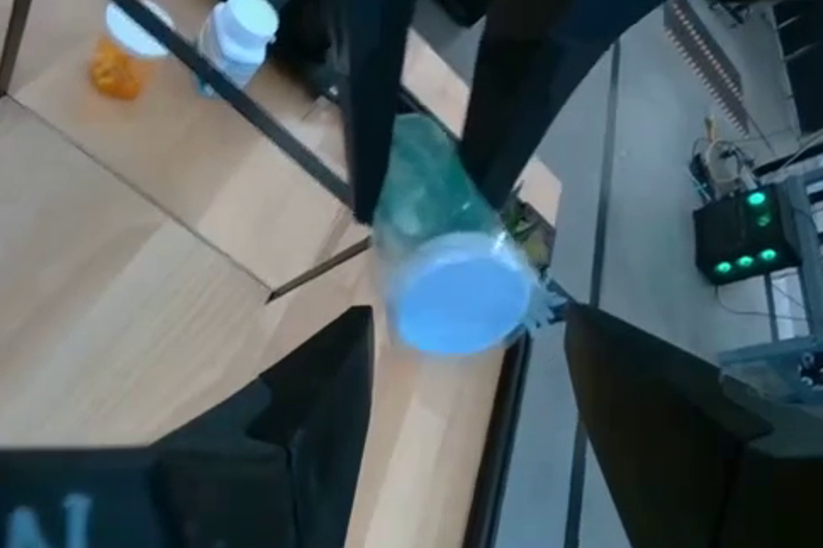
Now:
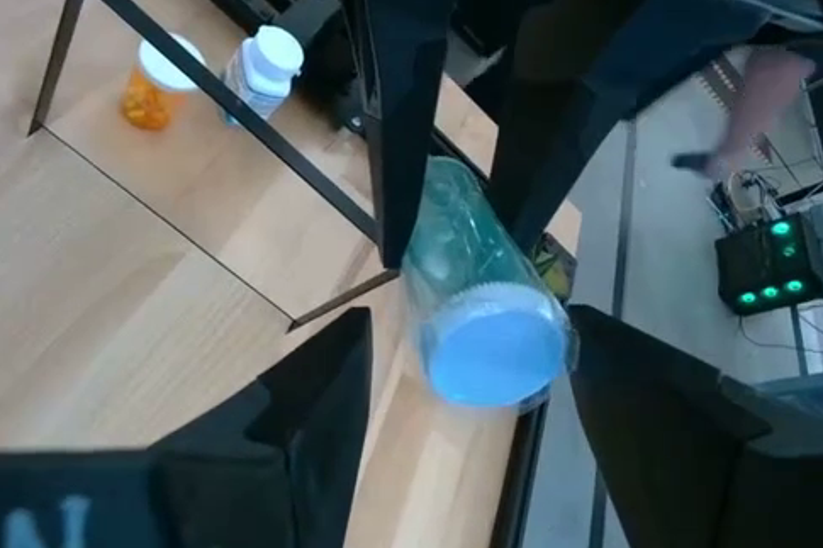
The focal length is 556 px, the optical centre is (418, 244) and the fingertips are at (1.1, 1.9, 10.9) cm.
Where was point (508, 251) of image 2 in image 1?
[475, 203]
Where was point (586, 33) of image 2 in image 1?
out of view
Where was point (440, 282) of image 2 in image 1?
[411, 237]
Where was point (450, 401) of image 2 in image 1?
[417, 354]
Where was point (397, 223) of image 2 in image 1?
[367, 177]
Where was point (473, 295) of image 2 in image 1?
[440, 243]
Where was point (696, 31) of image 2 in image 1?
out of view
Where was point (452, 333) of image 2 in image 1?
[418, 280]
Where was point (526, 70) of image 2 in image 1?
[498, 26]
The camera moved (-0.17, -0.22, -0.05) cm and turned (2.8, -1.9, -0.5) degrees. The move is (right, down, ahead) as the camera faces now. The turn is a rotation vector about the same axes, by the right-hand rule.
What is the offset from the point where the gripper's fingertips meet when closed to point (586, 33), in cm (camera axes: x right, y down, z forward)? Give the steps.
Same point in image 1: out of view, so can't triangulate
Depth ≈ 12.6 cm
Right of the camera = (x - centre x) · depth / focal length = (586 - 418) · 12.6 / 556 = 3.8 cm
Down from the camera = (y - centre y) · depth / focal length = (33 - 244) · 12.6 / 556 = -4.8 cm
From the fingertips = (right, down, depth) - fingertips = (3.8, -4.8, 12.6) - (1.1, 1.9, 10.9) = (2.7, -6.7, 1.7) cm
Is that point where the fingertips would close? no
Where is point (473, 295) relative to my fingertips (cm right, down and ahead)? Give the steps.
Same point in image 1: (440, 243)
Lens distortion: small, but the parallax is too slight for a reliable depth
Depth ≈ 10.1 cm
Right of the camera = (x - centre x) · depth / focal length = (473 - 418) · 10.1 / 556 = 1.0 cm
Down from the camera = (y - centre y) · depth / focal length = (295 - 244) · 10.1 / 556 = 0.9 cm
From the fingertips = (right, down, depth) - fingertips = (1.0, 0.9, 10.1) - (1.1, 1.9, 10.9) = (-0.1, -1.0, -0.8) cm
Is that point where the fingertips would close? maybe
